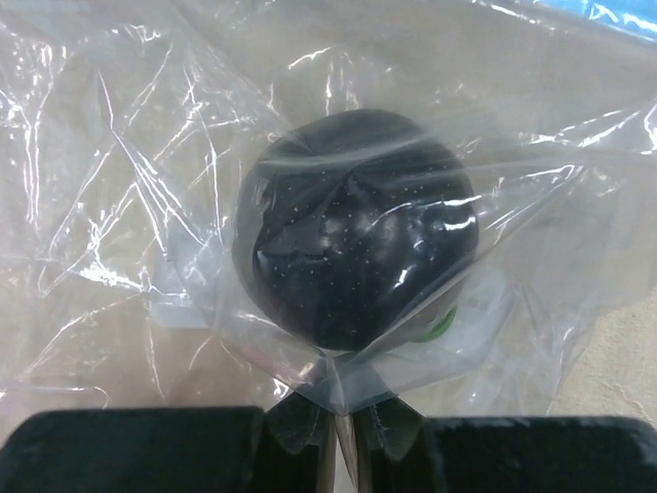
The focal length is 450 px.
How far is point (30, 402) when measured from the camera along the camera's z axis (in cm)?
16.8

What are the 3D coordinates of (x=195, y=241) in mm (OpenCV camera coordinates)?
(-47, -2, 160)

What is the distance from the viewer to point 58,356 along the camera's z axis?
0.546 feet

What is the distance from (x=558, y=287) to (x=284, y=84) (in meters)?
0.120

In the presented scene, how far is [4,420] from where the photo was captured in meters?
0.168

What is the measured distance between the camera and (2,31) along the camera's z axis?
0.485ft

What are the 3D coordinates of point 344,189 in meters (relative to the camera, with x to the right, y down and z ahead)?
(0.004, -0.014, 0.113)

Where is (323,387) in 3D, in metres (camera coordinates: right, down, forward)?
(-0.001, 0.034, 0.108)

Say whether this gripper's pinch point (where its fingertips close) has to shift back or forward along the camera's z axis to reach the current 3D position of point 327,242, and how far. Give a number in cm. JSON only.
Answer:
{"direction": "back", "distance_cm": 3.6}

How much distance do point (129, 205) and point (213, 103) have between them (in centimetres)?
4.6

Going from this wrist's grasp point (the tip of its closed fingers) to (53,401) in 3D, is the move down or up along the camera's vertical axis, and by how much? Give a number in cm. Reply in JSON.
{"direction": "down", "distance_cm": 2.0}

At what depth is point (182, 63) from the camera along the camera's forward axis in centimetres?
15.1

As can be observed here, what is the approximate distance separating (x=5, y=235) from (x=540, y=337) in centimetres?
19.4

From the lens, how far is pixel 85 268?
0.530 feet

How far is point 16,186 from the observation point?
0.155 meters

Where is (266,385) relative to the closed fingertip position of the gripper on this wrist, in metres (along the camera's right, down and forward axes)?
(-0.029, 0.016, 0.027)

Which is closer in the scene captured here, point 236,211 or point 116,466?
point 116,466

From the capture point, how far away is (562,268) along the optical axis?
0.157 metres

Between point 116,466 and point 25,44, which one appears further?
point 25,44

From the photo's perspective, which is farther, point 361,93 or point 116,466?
point 361,93

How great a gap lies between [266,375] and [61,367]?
75 millimetres

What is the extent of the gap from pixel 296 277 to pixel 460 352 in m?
0.092

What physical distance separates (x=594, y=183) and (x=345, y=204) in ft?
0.330

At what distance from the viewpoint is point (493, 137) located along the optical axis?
0.495 feet

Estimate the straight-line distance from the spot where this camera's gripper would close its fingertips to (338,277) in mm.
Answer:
48
